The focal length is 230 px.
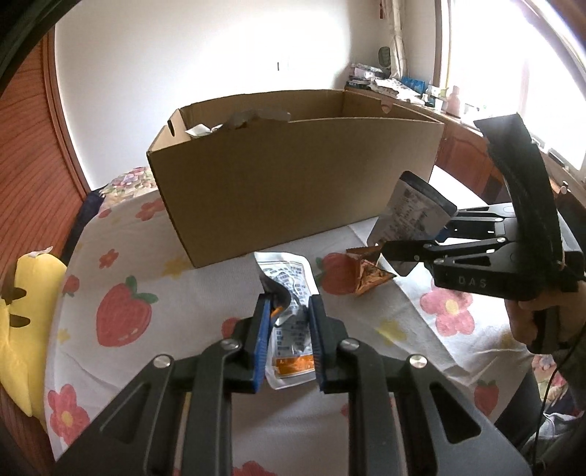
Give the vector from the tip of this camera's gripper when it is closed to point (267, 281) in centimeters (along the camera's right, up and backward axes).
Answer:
(-1.3, 1.4, 0.8)

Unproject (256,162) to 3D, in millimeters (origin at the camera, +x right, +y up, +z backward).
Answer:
(-25, 59, -157)

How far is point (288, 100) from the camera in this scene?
13.19 inches

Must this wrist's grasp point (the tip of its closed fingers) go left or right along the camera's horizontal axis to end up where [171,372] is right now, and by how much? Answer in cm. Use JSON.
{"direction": "left", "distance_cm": 3.9}

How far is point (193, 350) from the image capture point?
0.490 ft

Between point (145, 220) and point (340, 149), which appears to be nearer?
point (340, 149)

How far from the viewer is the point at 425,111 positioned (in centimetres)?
113.9

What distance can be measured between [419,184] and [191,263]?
23.5cm

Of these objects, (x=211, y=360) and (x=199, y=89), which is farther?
(x=199, y=89)

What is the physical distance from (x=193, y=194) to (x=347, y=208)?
15.2cm

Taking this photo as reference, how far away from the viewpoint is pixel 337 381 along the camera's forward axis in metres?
0.062

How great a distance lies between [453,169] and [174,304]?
1.580 metres

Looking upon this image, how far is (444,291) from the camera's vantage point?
0.593 feet

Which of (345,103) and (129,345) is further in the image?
(345,103)

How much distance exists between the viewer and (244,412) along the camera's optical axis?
117 millimetres

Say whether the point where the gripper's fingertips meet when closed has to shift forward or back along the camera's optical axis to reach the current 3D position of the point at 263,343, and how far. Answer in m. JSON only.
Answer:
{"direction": "back", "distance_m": 0.046}

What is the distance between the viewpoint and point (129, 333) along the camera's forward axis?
153mm

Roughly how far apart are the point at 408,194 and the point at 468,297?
0.125 metres

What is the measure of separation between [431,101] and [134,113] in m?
2.338

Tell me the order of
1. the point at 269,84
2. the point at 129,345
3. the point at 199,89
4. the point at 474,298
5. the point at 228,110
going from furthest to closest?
the point at 269,84, the point at 199,89, the point at 228,110, the point at 474,298, the point at 129,345

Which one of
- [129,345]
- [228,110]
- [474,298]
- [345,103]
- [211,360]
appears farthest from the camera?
[345,103]

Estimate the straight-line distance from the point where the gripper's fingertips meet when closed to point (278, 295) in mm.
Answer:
14

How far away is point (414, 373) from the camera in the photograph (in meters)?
0.056

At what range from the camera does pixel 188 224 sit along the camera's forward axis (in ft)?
0.563

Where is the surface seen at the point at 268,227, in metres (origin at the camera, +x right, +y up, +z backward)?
(-0.021, 0.015, -0.208)

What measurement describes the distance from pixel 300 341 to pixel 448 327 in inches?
5.63

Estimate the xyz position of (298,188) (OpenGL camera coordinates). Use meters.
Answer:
(0.006, 0.047, -0.188)
